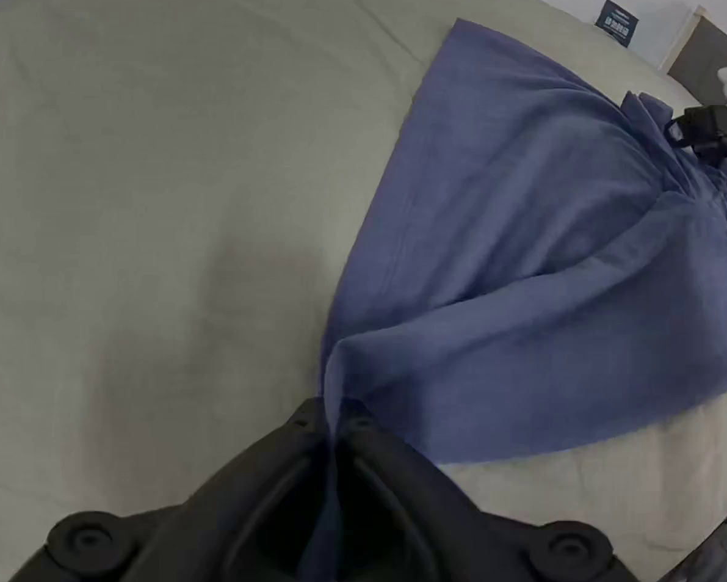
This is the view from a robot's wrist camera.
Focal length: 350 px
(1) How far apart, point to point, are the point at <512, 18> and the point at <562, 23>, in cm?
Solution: 29.3 centimetres
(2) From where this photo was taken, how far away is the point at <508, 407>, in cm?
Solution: 17.6 centimetres
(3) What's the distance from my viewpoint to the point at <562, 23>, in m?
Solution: 0.537 metres
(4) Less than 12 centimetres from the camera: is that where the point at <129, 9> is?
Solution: no
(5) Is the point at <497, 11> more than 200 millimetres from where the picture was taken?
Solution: yes
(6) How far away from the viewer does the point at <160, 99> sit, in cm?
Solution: 17.5 centimetres
